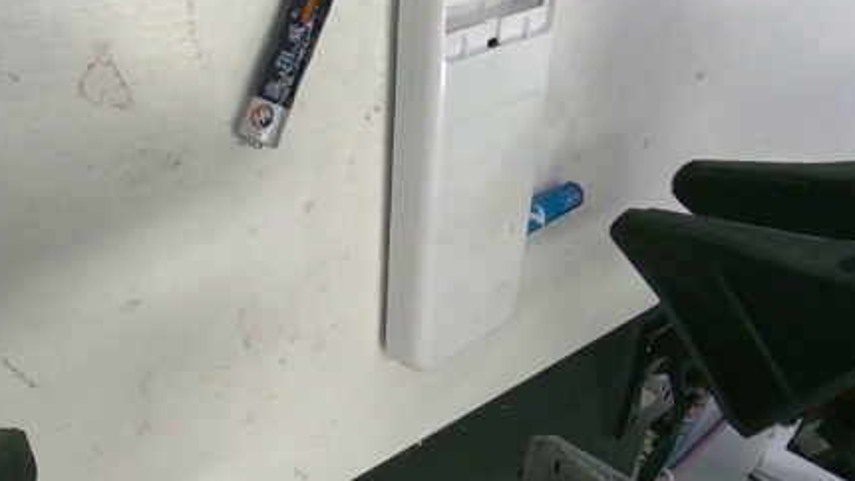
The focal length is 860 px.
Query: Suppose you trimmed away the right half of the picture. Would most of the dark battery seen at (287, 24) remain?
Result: yes
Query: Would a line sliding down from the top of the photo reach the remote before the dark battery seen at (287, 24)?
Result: no
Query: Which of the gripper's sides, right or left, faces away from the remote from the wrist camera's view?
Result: left
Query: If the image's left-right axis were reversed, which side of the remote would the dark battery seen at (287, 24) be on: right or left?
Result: right
